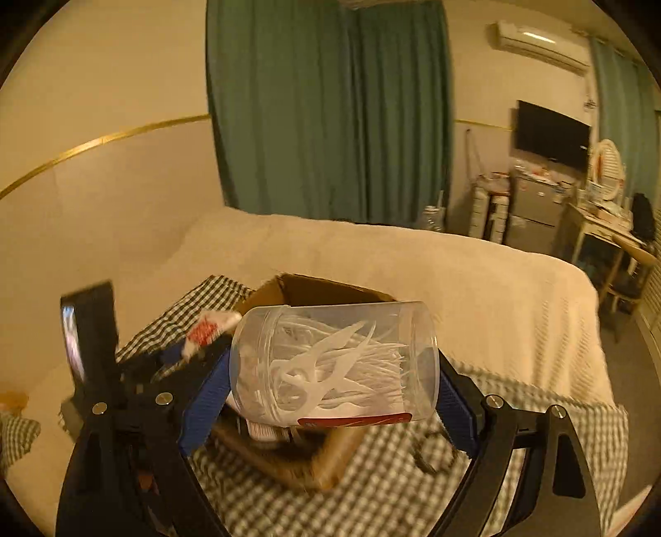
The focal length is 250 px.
In the depth comparison of the jar at (337, 368) and pixel (252, 300), the closer one is the jar at (337, 368).
In the depth comparison of pixel (452, 210) and pixel (383, 455), the closer one is pixel (383, 455).
In the depth comparison of pixel (251, 94) and pixel (391, 187), the closer one is pixel (251, 94).
In the depth comparison of pixel (357, 131) and pixel (121, 260), the closer one is pixel (121, 260).
The direct distance between the jar at (337, 368) and pixel (251, 94) works out to 1407 millimeters.
Measured in 3D, the distance from pixel (121, 260) to pixel (383, 455) is 940 millimeters.
